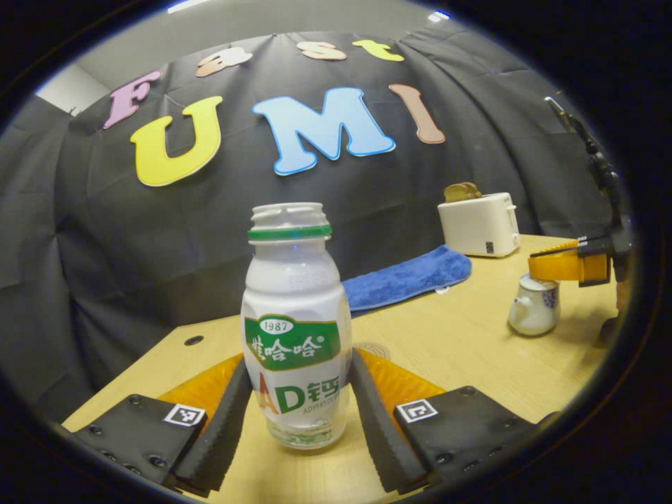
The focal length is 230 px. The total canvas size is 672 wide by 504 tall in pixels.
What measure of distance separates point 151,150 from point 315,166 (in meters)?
0.484

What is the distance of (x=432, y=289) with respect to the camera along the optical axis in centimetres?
38.1

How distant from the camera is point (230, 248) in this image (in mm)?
480

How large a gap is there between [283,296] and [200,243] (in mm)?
489

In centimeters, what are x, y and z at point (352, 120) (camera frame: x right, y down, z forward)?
(6.1, -39.1, 49.6)

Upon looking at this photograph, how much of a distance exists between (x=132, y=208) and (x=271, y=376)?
0.668 m

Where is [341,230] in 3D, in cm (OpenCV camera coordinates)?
(1.3, -5.6, 52.0)

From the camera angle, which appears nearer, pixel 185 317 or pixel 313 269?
pixel 313 269

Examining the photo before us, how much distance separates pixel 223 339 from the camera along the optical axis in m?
0.391

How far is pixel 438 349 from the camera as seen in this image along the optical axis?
23.1 centimetres

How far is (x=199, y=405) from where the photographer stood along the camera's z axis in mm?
60

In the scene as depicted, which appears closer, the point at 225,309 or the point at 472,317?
the point at 472,317

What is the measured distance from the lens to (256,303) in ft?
0.289

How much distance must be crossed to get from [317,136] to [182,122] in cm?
39.8

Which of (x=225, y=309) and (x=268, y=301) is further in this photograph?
(x=225, y=309)

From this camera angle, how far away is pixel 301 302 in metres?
0.088

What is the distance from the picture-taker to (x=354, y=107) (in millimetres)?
495

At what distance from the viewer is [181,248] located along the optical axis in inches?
18.17

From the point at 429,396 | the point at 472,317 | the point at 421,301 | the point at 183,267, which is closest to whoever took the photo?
the point at 429,396

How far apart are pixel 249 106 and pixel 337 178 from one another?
336mm

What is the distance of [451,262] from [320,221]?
40.4 cm

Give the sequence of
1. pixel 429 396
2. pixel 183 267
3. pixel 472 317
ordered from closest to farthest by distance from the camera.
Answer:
pixel 429 396 → pixel 472 317 → pixel 183 267

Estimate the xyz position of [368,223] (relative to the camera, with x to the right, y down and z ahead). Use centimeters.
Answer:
(7.9, -7.6, 52.9)
